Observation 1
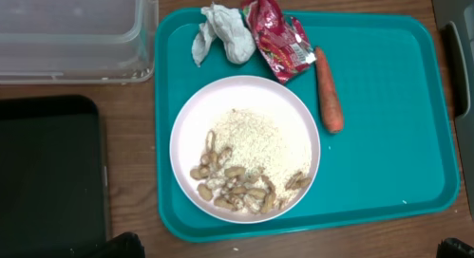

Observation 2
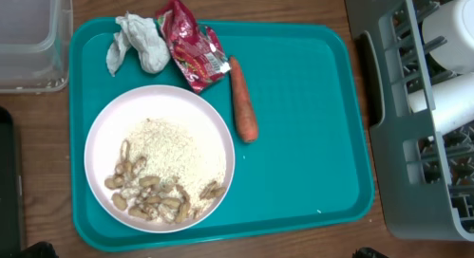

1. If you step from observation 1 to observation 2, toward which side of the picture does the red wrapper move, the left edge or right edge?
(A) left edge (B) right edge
A
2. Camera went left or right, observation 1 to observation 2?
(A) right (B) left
A
